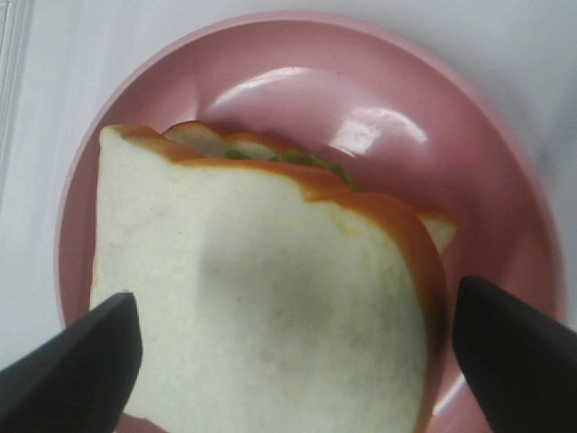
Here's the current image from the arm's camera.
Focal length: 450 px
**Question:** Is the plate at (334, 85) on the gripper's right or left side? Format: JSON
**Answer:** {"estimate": "right"}

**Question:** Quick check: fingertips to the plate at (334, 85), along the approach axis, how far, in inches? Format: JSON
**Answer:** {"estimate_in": 3.3}

